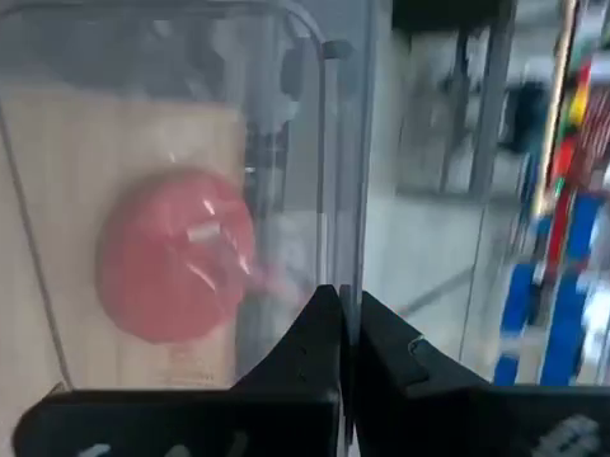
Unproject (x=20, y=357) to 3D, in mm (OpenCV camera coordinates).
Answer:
(-198, 90, 283)

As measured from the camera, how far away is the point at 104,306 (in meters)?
0.33

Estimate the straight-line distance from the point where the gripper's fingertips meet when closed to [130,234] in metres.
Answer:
0.26

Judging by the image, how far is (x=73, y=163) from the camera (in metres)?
0.29

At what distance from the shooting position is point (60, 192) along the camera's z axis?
0.28 metres

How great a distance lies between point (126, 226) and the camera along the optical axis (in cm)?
32.2

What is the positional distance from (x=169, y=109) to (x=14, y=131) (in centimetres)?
12.2

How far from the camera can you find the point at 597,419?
0.116 ft

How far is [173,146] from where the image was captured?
1.174 ft

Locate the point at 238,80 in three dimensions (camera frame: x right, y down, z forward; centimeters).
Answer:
(-6.3, -13.9, 38.6)

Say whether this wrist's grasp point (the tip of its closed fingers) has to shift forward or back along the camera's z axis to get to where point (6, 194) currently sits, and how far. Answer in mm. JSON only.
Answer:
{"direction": "forward", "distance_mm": 147}

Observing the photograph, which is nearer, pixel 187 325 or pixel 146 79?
pixel 146 79

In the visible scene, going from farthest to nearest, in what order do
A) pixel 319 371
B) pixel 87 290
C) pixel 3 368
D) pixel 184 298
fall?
1. pixel 184 298
2. pixel 87 290
3. pixel 3 368
4. pixel 319 371

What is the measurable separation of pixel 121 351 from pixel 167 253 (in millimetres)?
93

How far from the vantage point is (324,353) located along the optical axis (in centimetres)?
6.9

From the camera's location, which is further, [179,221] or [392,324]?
[179,221]

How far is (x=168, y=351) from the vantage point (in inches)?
15.06

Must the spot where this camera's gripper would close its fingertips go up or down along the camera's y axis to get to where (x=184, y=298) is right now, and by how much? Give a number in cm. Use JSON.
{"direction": "down", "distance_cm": 4.3}

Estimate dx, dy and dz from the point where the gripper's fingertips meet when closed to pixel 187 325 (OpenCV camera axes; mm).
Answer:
(-117, 69, 263)

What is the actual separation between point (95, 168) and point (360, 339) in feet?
0.93

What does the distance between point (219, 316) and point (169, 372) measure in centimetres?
6.9

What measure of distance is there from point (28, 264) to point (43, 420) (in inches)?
11.54

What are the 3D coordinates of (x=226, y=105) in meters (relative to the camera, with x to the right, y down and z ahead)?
(-0.074, -0.116, 0.389)

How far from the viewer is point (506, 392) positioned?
0.118 feet

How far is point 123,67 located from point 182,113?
62 mm

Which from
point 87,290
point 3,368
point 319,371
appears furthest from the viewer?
point 87,290
